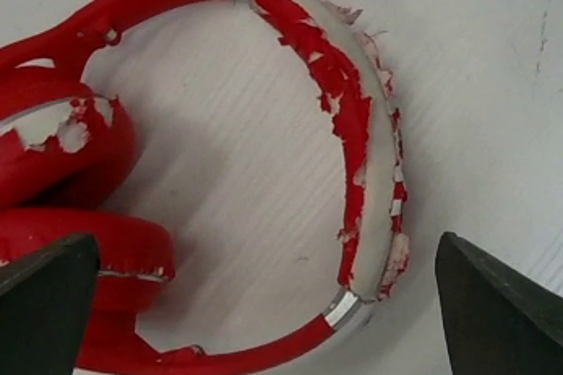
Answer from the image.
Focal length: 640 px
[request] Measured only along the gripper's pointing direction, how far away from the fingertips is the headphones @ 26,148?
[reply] 6.5 centimetres
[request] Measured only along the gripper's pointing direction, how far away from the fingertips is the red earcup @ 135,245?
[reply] 4.5 centimetres
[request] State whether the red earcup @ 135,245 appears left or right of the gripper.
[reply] Left
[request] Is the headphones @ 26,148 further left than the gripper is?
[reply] Yep
